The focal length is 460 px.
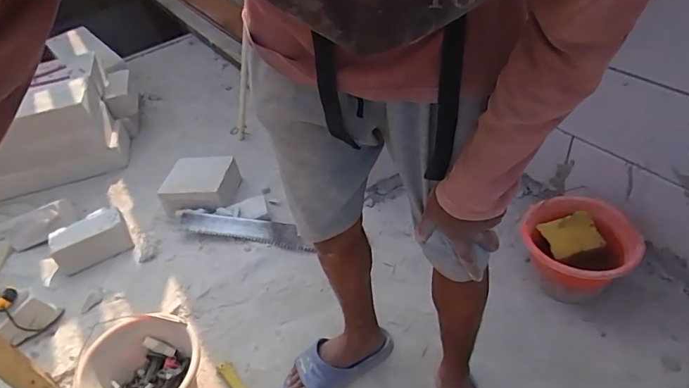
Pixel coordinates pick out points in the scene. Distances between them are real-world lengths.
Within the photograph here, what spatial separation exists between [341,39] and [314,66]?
212 millimetres

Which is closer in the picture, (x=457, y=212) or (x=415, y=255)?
(x=457, y=212)

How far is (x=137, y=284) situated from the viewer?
124.1 centimetres

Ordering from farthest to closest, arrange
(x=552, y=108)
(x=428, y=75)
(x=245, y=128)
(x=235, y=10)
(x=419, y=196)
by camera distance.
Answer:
1. (x=235, y=10)
2. (x=245, y=128)
3. (x=419, y=196)
4. (x=428, y=75)
5. (x=552, y=108)

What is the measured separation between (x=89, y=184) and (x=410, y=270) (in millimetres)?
1096

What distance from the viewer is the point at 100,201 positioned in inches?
60.82

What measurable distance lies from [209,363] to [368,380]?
369 millimetres

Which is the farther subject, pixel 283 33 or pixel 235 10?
pixel 235 10

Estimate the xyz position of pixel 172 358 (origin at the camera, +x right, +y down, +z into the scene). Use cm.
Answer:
(-37.8, 36.3, 101.7)

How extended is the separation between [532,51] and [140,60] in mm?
2094

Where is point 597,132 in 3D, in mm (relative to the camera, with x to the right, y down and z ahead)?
(564, -137, 1027)

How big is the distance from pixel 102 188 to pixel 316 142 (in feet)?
3.998

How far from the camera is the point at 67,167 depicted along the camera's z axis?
148.8 centimetres

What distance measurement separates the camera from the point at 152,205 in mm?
1474

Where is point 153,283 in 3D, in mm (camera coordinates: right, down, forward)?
(-512, 240, 1238)

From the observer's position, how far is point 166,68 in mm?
2115

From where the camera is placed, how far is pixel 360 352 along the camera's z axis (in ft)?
3.209

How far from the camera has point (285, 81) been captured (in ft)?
1.865

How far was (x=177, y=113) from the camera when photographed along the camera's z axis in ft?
6.132

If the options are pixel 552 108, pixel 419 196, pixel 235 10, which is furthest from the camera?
pixel 235 10

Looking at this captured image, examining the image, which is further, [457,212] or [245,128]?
[245,128]

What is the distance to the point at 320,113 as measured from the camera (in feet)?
1.852

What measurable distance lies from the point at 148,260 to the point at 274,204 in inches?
15.20
